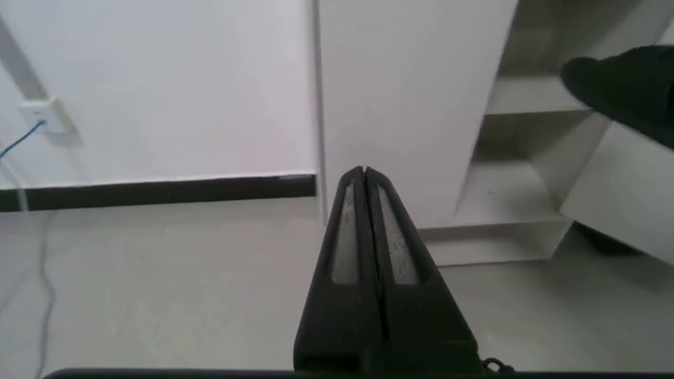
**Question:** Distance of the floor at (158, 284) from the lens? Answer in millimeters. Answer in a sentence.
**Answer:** Along the camera's viewing axis, the floor at (158, 284) is 777 millimeters out.

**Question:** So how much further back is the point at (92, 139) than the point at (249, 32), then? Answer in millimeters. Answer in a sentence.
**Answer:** The difference in camera distance, the point at (92, 139) minus the point at (249, 32), is 114 millimeters.

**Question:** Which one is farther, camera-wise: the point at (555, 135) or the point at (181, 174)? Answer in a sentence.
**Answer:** Between the point at (555, 135) and the point at (181, 174), the one lying at greater depth is the point at (181, 174).

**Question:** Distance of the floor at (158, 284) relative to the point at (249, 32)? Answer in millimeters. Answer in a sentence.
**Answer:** The distance separating the point at (249, 32) and the floor at (158, 284) is roughly 591 millimeters.

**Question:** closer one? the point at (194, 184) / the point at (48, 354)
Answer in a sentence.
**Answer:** Between the point at (194, 184) and the point at (48, 354), the one that comes first in depth is the point at (48, 354).

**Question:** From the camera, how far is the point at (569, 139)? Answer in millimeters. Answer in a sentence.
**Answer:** The distance from the camera to the point at (569, 139) is 700 millimeters.

